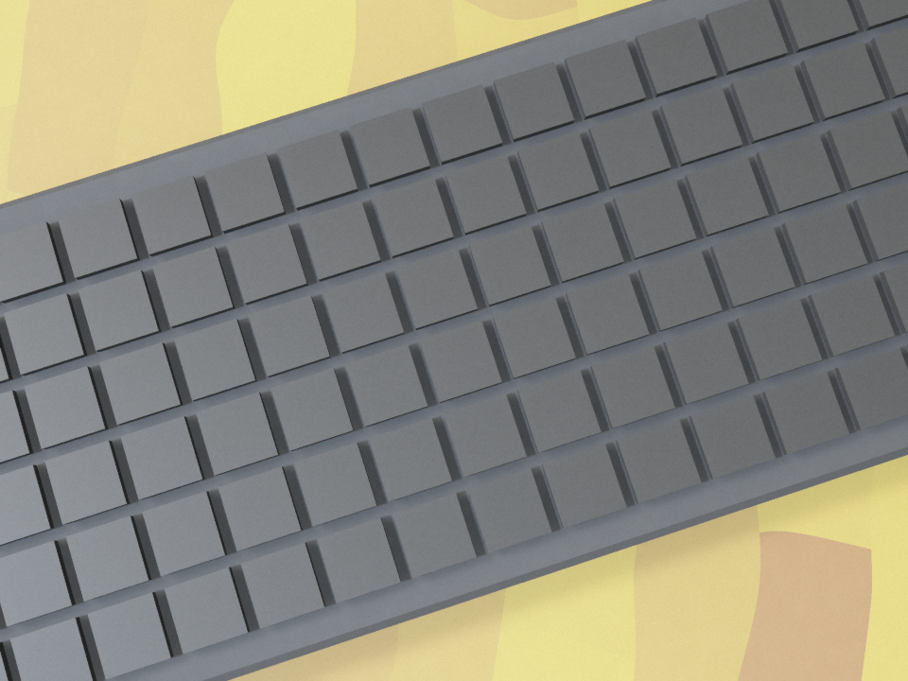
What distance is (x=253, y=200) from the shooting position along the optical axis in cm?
30.2

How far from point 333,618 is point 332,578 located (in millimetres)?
10

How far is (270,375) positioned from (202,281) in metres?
0.029

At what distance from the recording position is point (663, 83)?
306 millimetres

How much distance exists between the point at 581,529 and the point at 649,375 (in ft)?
0.134

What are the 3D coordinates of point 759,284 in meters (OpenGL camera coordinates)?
(0.075, 0.014, -0.300)

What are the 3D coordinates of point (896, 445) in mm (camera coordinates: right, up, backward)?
(108, -26, -297)

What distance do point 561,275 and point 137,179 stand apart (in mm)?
109

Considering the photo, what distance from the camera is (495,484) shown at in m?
0.293

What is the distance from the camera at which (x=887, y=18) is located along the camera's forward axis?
0.309 meters

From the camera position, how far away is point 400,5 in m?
0.327

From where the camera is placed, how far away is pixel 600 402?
299 millimetres

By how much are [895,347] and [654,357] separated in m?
0.060

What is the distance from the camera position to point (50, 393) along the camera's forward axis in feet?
0.971

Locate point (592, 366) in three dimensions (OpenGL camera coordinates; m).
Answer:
(0.034, -0.006, -0.297)

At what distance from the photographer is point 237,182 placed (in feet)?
0.994

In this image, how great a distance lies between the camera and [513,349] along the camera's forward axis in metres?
0.297

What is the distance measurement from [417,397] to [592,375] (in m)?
0.043
